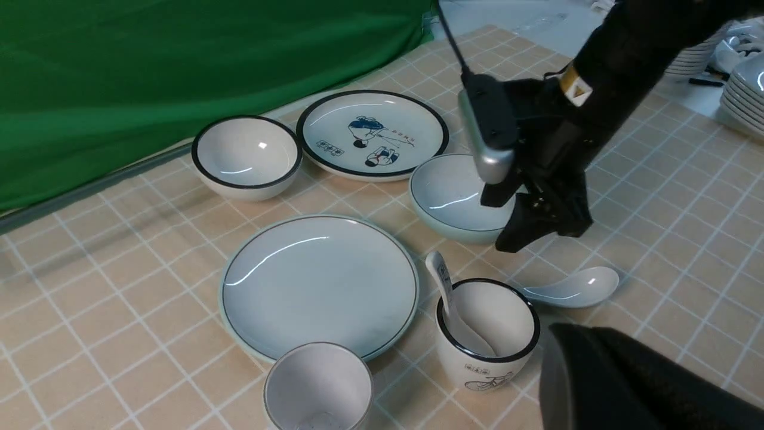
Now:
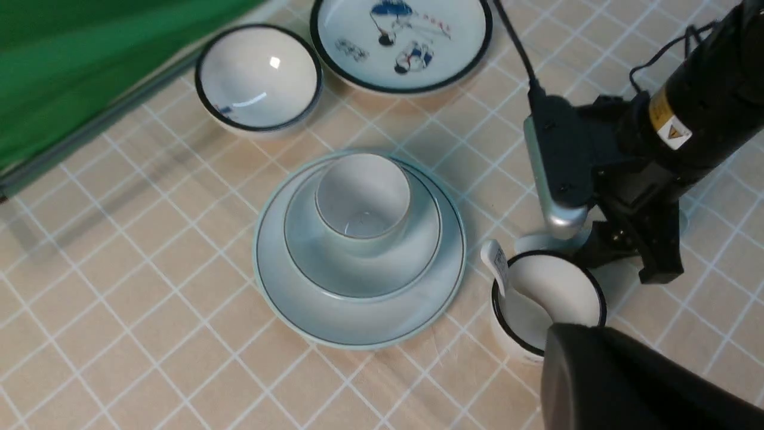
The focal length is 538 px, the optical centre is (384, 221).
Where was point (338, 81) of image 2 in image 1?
[315, 166]
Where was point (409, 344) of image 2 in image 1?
hidden
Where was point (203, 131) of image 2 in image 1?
[190, 196]
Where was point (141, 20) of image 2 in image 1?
[153, 106]
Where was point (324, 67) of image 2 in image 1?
[305, 153]
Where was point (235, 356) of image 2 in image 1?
[188, 378]
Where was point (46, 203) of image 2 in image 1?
[33, 242]
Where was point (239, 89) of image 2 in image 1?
[228, 163]
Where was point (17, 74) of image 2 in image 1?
[38, 128]
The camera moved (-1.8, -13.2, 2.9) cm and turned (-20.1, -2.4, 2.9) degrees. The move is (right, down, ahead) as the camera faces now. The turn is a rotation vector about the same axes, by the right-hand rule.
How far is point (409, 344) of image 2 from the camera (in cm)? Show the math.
Match in image 1: hidden, so can't triangulate
Depth ≈ 43.5 cm
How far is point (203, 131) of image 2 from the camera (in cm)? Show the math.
Match in image 1: (190, 196)
Lens distortion: small
With the camera's turn undone = (190, 196) rotated by (20.1, 2.4, -2.9) degrees = (195, 8)
Shift in y = 8 − 131 = -123 px
Pixels from centre = 8 − 221 = -213 px
Depth = (focal length × move down − pixels from centre × move ahead) ÷ shift = (538 × (-13.2) − (-213) × 2.9) ÷ (-123) = (-7101.6 − (-617.7)) ÷ (-123) = -6483.9 ÷ (-123) = 52.7 cm
